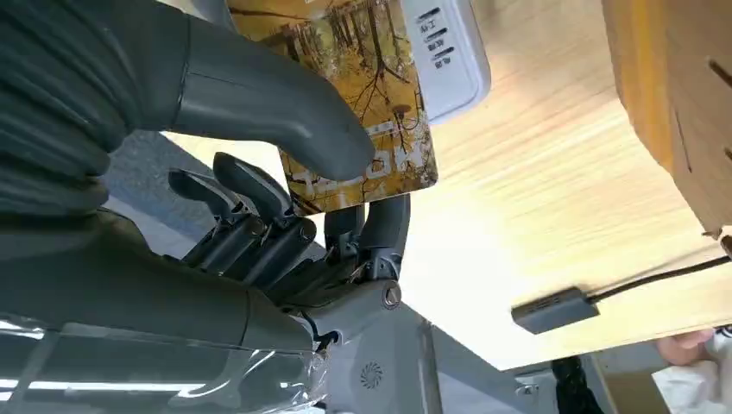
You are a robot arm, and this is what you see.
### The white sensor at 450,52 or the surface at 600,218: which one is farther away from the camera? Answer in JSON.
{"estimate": "surface at 600,218"}

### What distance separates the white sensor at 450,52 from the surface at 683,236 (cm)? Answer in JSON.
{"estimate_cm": 28.2}

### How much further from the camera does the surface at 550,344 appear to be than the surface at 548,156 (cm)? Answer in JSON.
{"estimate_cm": 23.8}

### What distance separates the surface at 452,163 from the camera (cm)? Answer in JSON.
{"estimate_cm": 22.1}

